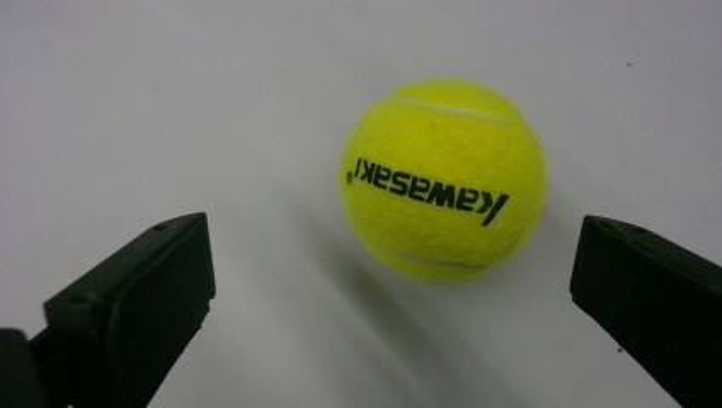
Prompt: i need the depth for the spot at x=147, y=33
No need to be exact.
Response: 19 cm

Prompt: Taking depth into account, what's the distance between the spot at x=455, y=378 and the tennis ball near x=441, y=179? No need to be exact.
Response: 8 cm

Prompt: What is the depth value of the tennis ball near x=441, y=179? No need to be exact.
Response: 10 cm

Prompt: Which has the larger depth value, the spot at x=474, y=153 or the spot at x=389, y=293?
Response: The spot at x=389, y=293

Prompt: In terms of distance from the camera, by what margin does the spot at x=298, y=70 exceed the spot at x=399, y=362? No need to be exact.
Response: 4 cm

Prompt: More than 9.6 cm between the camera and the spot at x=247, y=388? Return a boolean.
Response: True

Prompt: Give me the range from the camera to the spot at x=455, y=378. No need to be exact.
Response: 14 cm

